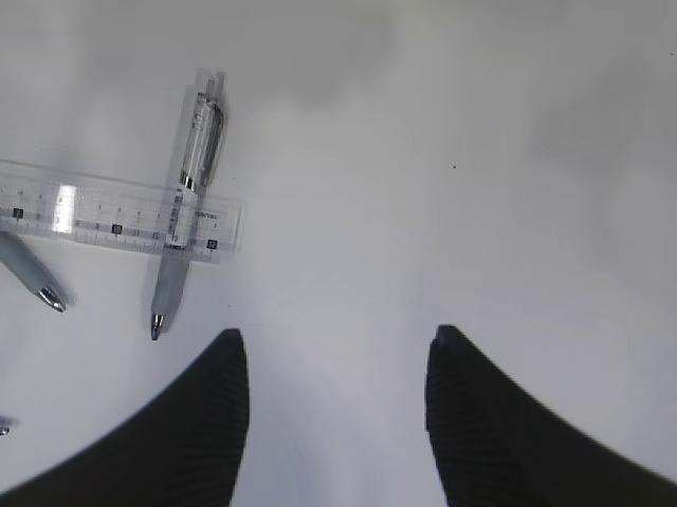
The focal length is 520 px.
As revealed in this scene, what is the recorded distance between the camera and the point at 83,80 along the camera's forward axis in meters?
0.281

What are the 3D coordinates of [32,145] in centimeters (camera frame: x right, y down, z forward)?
(-16.6, -4.8, 28.2)

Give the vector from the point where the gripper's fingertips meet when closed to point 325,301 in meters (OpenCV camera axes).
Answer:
(-0.008, 0.015, 0.187)

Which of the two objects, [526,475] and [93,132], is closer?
[526,475]

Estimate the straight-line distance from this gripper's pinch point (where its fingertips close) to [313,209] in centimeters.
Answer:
18.5

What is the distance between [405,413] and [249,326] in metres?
0.110

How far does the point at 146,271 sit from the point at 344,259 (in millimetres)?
113

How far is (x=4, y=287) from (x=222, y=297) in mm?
118

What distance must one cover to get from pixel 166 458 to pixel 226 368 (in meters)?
0.028

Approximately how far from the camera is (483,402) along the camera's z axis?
8.5 centimetres

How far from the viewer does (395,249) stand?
1.012 ft

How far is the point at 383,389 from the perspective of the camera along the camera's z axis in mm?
318

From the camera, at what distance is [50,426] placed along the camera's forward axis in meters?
0.300

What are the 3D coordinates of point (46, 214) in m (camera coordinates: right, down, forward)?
(-0.156, -0.010, 0.277)

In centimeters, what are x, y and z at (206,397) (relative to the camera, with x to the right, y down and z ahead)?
(-2.2, 2.7, 8.7)

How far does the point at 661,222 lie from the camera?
0.321 metres

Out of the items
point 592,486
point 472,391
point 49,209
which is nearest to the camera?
point 592,486

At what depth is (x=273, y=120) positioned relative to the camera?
0.294 metres

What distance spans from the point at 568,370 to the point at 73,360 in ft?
0.970

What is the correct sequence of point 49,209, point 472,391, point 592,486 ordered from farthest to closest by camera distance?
point 49,209 > point 472,391 > point 592,486

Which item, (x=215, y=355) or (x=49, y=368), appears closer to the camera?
(x=215, y=355)

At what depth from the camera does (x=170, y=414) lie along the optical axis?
0.267ft

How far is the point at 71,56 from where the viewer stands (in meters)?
0.279

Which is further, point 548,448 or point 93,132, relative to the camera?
point 93,132

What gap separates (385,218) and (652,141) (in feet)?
0.550

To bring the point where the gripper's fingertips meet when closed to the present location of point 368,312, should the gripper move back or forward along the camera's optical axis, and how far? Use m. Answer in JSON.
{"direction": "forward", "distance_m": 0.190}

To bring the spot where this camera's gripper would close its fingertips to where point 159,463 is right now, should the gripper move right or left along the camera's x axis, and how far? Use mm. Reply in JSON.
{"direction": "left", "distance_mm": 23}
